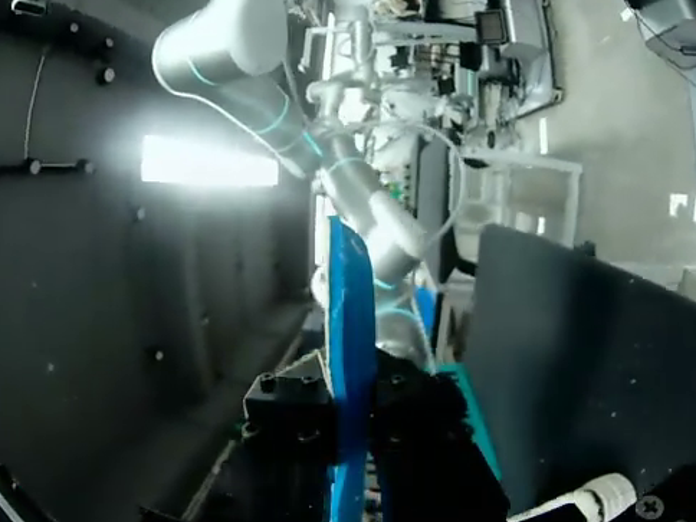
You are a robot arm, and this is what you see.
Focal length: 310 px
What's the additional depth of point column 411, row 58 compared with point column 512, row 36, in feet?

5.5 ft

depth of point column 443, row 107
Measure in feet.

10.1 ft

Measure point column 519, row 30 to point column 512, row 36, straight line. Measure in feet.

0.2 ft

